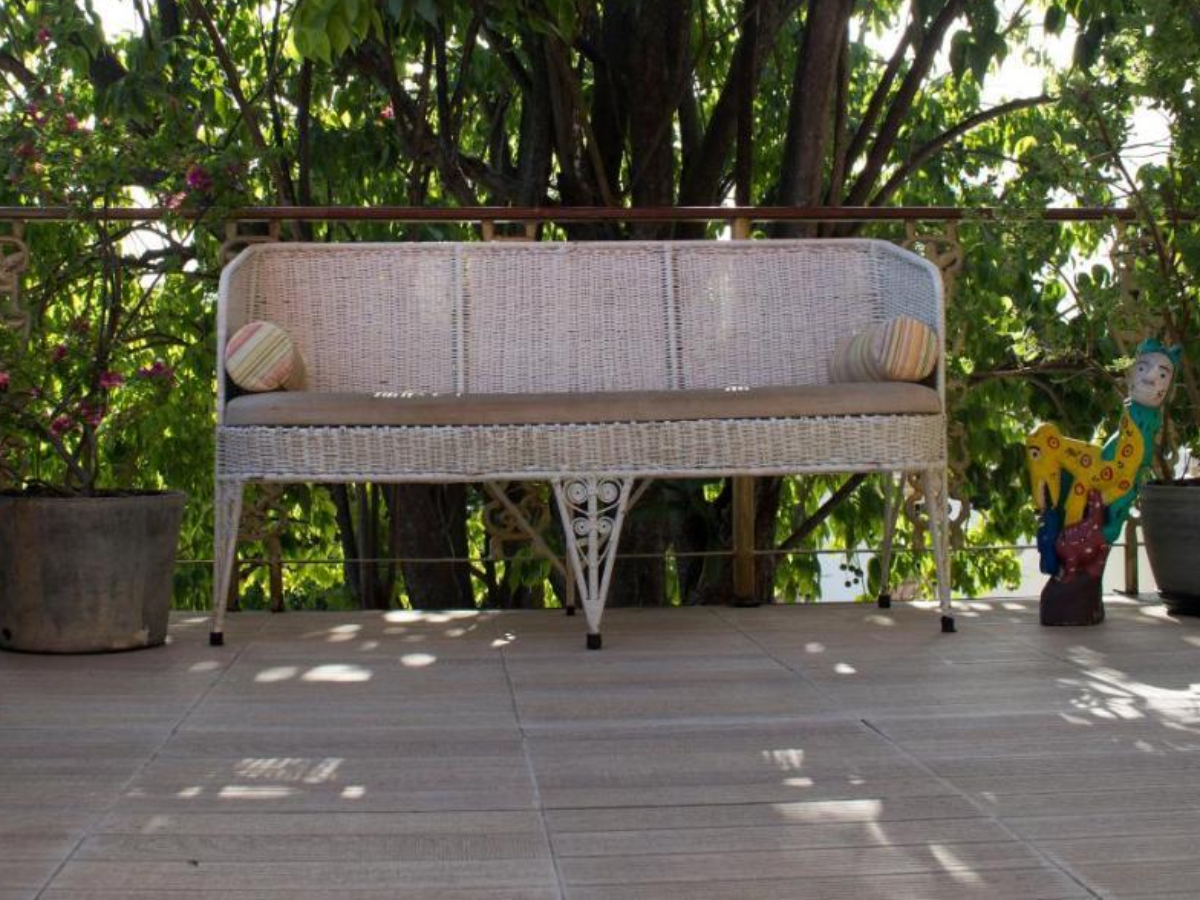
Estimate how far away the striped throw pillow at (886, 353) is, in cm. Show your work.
Opposite edges: (837, 350), (940, 353)
Actual span ≈ 23.9 cm
Apparent span = √((940 − 837)² + (353 − 350)²) = 103 px
Focal length ≈ 1700 px
Distance = focal length × actual span ÷ apparent span = 1700 × 23.9 ÷ 103 = 394.5 cm
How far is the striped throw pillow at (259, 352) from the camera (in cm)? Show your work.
Opposite edges: (223, 365), (304, 365)
Actual span ≈ 18.6 cm
Apparent span = 304 − 223 = 81 px
Distance = focal length × actual span ÷ apparent span = 1700 × 18.6 ÷ 81 = 390.4 cm
